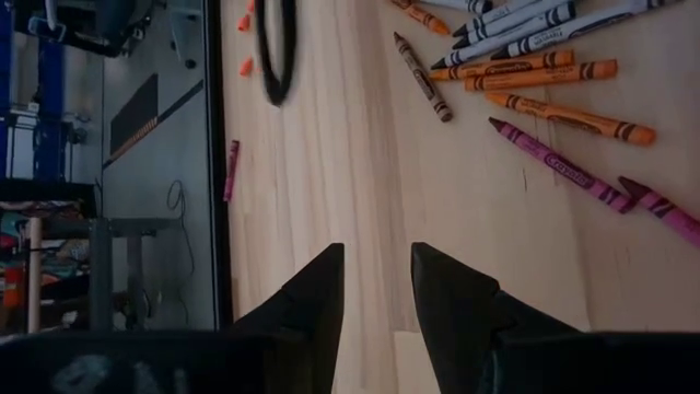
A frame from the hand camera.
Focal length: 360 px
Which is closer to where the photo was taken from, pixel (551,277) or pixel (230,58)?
pixel (551,277)

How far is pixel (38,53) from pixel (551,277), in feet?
18.0 ft

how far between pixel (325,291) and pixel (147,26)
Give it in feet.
13.6 ft

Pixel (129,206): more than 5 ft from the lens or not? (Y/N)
Y

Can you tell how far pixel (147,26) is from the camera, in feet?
11.0 ft

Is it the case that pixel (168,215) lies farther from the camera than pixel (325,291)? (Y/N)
Y

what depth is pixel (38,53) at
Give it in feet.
12.9 ft

